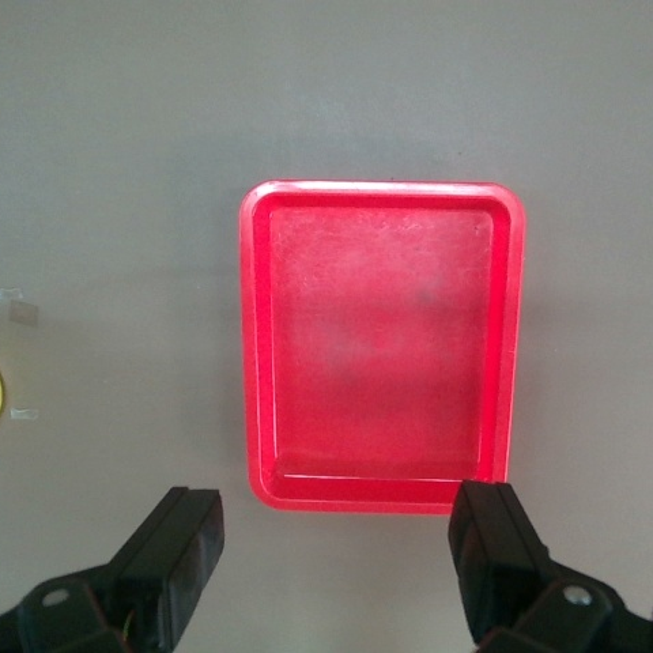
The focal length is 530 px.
Please work out how wide the red tray is. I need it in millimetres. Tell me briefly.
=> Something like 263 millimeters.
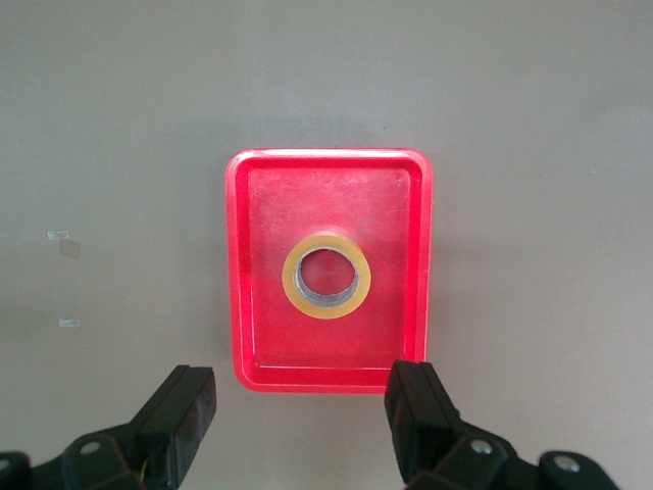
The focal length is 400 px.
Please work out how wide the tape at pixel (324, 306) is. I need it in millimetres. Tell me briefly.
=> Something like 111 millimeters.
